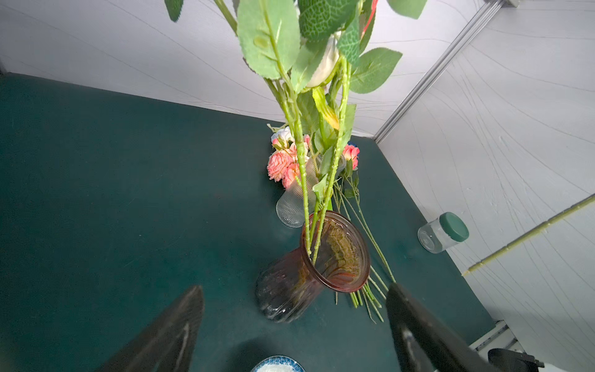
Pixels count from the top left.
Q1. is the surface at x=166, y=174 further away than 310 millimeters from cam
Yes or no?
A1. yes

Q2. delta depth the surface at x=404, y=191 vs the surface at x=457, y=281 (millimeters)?
A2. The surface at x=404, y=191 sits 172 millimeters further back.

Q3. Which is at a greater distance from the camera, the surface at x=216, y=117 or the surface at x=69, y=136?
A3. I think the surface at x=216, y=117.

Q4. how far away is the surface at x=71, y=317 from the camera in this shot
Report lengths in millimeters.
A4. It's 279 millimeters away.

Q5. Distance of the surface at x=199, y=339 from camera < 700 millimeters? Yes or no?
A5. yes

Q6. distance from the surface at x=69, y=136 to the surface at x=404, y=191 (millimeters)?
A6. Somewhere around 954 millimeters.

